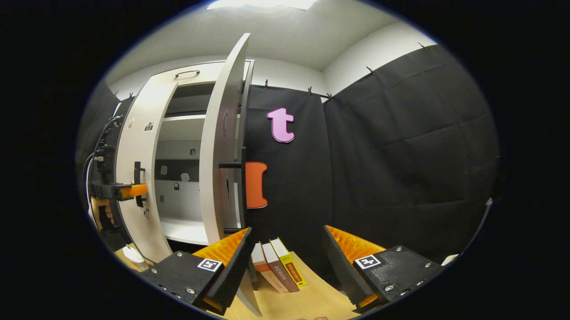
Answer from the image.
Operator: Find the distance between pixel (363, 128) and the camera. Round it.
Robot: about 32 inches
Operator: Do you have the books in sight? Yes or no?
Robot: yes
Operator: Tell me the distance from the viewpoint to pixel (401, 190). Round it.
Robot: about 21 inches
